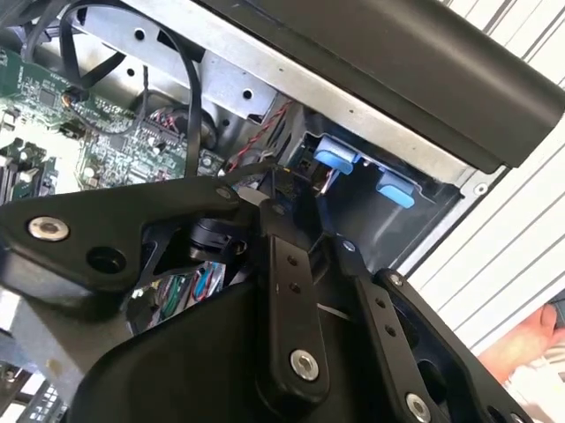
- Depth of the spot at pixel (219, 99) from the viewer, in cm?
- about 18.9 cm
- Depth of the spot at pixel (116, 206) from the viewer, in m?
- about 0.080 m
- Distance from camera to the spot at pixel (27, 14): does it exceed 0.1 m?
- yes
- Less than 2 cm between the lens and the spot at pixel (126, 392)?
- no
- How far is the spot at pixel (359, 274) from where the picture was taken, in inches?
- about 4.2 in
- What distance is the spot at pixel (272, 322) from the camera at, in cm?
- about 7.0 cm
